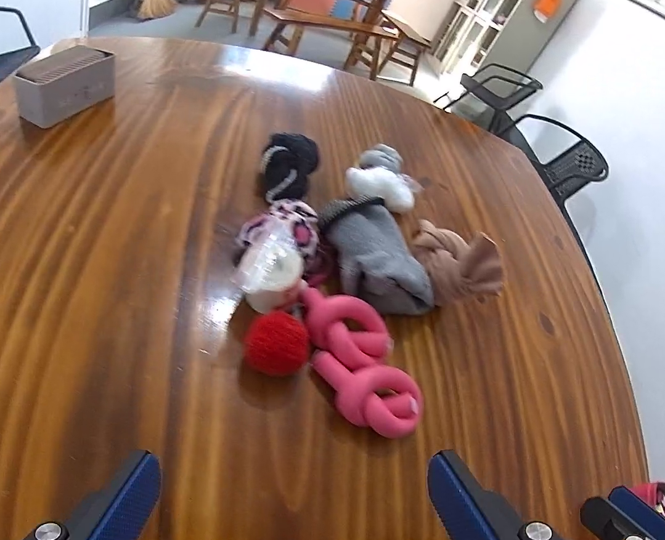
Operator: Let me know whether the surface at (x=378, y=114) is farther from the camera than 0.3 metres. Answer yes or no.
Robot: Yes.
